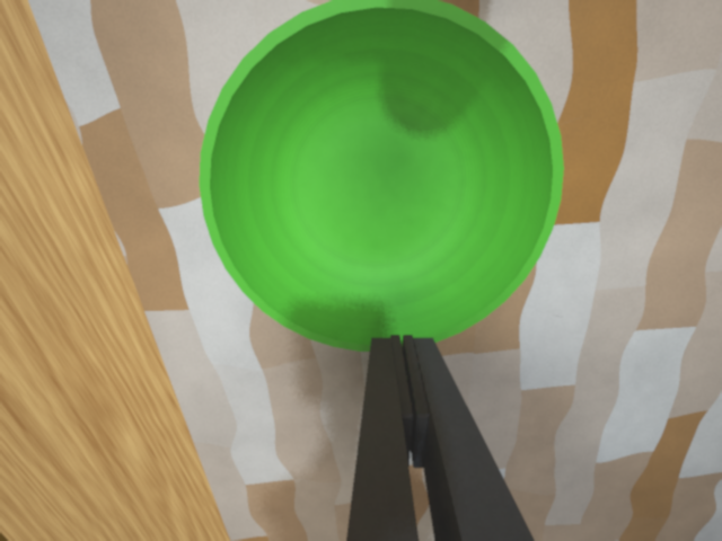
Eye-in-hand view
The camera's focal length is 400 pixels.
1. What depth does the camera see the bowl seen at <380, 171> at (centimeters)?
13.4 cm
2. Range to the point at <665, 150> (centimeters)?
13.5 cm
3. What distance separates the point at <7, 457> from the camera (centimeters)?
19.9 cm
4. Work out how far the point at <270, 435> is from the camera's viewpoint. In centimeters, please.
19.3 cm
5. I'd like to know which is nearer the camera: the point at <456, 156> or the point at <508, 363>.
the point at <456, 156>
6. Farther one, the point at <318, 508> or the point at <226, 331>?
the point at <318, 508>
